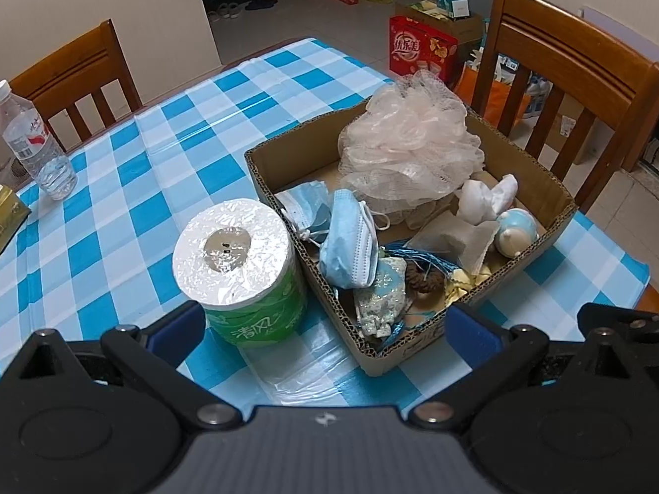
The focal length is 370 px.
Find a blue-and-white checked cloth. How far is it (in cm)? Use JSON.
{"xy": [87, 265], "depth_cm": 41.6}
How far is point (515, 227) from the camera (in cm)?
31.8
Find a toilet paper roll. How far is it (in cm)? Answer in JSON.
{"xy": [234, 260], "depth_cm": 27.7}
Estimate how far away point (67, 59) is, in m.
0.709
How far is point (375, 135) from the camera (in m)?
0.342
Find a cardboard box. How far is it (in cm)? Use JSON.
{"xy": [303, 153], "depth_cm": 42.6}
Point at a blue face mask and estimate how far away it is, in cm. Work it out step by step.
Location: (347, 256)
Edge pixels: (345, 288), (353, 196)
Size in the image = √((353 − 345)² + (288 − 196)²) = 92 px
Actual size ≈ 8.1 cm
Distance = focal length × actual size / size in the image = 370 × 8.1 / 92 = 32.6 cm
